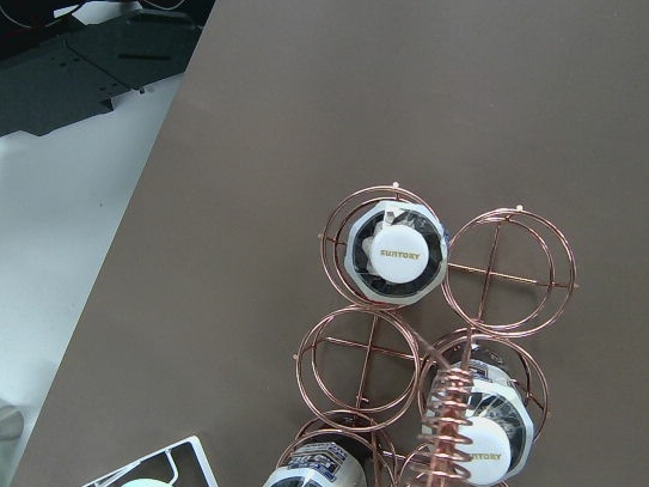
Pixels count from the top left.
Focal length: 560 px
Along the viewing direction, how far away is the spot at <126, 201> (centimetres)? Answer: I'd estimate 65.3 cm.
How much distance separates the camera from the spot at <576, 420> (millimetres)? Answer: That's 467 mm.
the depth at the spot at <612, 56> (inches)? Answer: 19.0 in, roughly.
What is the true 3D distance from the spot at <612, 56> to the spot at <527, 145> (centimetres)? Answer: Roughly 10.5 cm in a straight line.
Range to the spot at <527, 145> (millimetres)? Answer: The depth is 490 mm.
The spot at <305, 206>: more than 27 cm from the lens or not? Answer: yes
